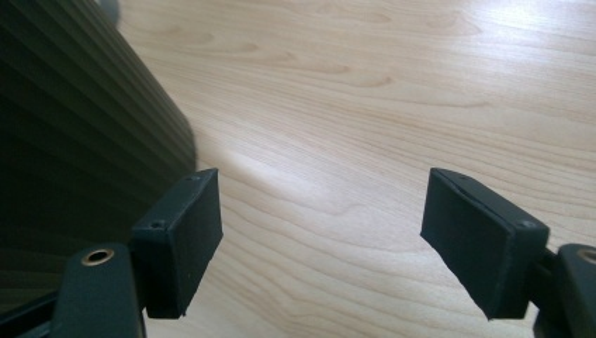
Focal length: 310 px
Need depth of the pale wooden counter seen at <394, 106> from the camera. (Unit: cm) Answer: about 21.3 centimetres
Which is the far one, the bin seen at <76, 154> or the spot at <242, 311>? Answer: the spot at <242, 311>
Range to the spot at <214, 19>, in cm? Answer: about 29.2 centimetres
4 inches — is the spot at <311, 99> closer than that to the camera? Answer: no
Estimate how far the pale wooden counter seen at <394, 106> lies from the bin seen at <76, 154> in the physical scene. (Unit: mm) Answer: about 185 millimetres
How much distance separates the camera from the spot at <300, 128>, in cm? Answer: about 22.2 centimetres
